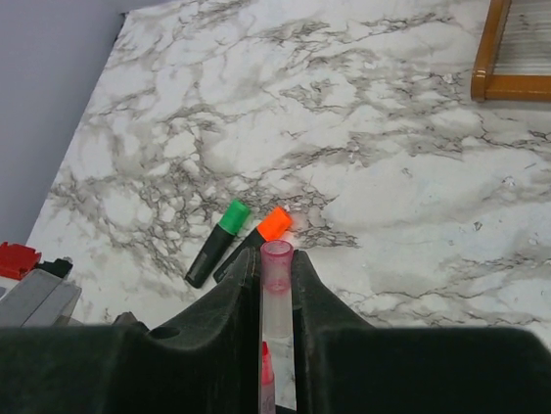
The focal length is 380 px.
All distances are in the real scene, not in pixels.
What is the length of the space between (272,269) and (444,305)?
0.744 ft

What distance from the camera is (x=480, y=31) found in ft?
1.198

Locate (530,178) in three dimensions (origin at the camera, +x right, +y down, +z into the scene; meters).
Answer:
(0.209, -0.023, 0.303)

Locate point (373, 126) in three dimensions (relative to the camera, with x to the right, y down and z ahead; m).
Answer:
(0.101, -0.082, 0.391)

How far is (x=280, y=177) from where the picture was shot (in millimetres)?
428

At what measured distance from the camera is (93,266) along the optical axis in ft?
1.766

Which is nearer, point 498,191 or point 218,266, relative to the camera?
point 498,191

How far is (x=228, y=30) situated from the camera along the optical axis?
1.830 feet

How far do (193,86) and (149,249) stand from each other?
0.782 feet

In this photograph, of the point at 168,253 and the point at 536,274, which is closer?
the point at 536,274

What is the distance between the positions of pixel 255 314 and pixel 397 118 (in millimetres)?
323

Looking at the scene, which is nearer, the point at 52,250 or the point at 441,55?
the point at 441,55

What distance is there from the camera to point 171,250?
475 millimetres

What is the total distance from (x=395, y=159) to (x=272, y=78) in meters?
0.203

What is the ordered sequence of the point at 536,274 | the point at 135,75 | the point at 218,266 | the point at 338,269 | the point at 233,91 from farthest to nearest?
the point at 135,75 > the point at 233,91 > the point at 218,266 > the point at 338,269 > the point at 536,274

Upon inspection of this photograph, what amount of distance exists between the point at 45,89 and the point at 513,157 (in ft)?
2.363

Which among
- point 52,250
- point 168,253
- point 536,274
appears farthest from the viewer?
point 52,250

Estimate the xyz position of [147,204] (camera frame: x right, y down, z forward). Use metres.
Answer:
(-0.172, -0.004, 0.524)

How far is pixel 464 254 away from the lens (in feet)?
1.018

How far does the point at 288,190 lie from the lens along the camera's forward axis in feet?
1.371

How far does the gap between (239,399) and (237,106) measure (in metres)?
0.453

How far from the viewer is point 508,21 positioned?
1.158 ft

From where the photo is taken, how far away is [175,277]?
458mm
